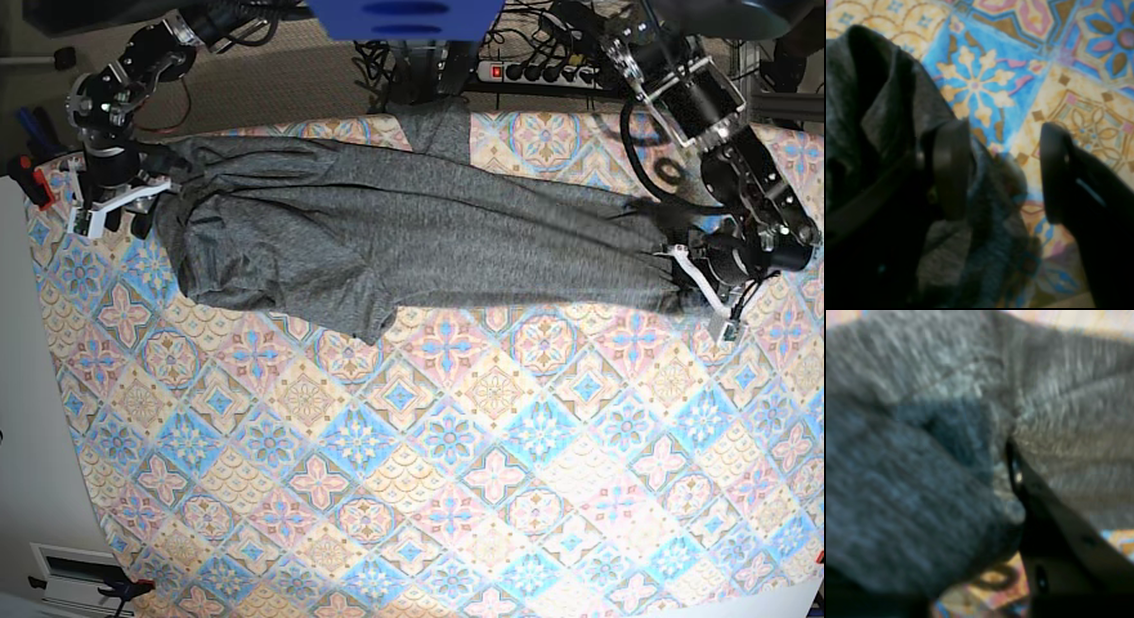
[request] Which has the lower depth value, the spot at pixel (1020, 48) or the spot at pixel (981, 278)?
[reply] spot at pixel (981, 278)
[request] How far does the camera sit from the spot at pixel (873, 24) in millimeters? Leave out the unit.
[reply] 195
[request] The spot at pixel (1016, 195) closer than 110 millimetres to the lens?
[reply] No
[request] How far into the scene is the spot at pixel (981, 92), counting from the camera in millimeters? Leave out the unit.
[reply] 175
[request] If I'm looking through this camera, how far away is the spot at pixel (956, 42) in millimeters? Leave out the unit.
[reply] 185
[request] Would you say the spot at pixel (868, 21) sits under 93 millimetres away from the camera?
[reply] No
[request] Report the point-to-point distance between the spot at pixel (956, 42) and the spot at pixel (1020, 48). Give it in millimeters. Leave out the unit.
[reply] 50
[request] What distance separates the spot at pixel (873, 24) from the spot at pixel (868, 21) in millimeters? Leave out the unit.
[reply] 5
